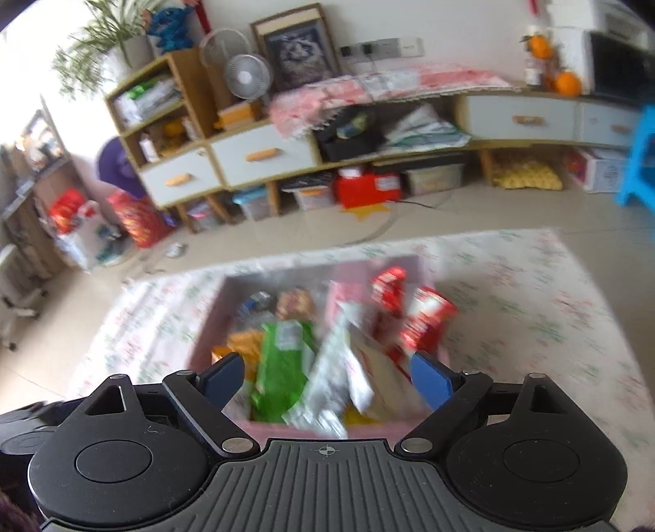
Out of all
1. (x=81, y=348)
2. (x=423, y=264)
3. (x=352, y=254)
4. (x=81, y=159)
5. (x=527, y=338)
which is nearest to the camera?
(x=527, y=338)

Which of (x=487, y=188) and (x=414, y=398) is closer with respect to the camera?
(x=414, y=398)

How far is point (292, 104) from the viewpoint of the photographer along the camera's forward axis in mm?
913

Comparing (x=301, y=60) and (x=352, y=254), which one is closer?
(x=352, y=254)

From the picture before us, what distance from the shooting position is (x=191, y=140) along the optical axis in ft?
3.623

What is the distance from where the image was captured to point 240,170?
1.067 metres

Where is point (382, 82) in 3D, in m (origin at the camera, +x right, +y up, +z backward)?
(0.177, 0.656, -0.836)

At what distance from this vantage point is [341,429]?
8.22 inches

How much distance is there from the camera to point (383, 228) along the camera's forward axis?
1004mm

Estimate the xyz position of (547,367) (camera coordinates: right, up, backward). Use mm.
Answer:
(214, -83, -234)

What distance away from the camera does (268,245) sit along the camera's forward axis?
1.107m

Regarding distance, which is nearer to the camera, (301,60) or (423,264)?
(423,264)

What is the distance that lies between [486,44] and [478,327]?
3.951ft

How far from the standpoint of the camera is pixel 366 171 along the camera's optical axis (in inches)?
41.77

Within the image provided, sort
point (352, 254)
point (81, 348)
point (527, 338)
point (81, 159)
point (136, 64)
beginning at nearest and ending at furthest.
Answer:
point (527, 338)
point (352, 254)
point (136, 64)
point (81, 348)
point (81, 159)

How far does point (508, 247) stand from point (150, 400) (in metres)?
0.420

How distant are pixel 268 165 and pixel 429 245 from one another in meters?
0.826

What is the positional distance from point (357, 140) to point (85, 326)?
143.7 cm

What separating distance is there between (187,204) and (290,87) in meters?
0.682

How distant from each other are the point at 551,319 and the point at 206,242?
1275 millimetres

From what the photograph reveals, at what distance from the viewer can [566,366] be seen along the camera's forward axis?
8.90 inches

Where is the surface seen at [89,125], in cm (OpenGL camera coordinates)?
(-132.8, 87.3, -113.7)

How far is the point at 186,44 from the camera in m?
0.842
